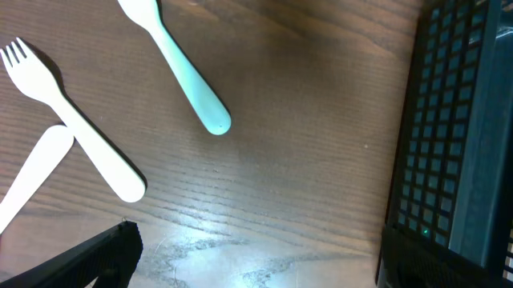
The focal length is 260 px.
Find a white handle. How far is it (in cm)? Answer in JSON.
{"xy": [54, 144], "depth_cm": 20.9}
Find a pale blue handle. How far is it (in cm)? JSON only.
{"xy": [209, 108], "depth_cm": 21.7}
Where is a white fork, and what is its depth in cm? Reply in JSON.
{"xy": [33, 78], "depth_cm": 20.2}
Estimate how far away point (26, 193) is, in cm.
20.9
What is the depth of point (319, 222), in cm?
23.3
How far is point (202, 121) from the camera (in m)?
0.217
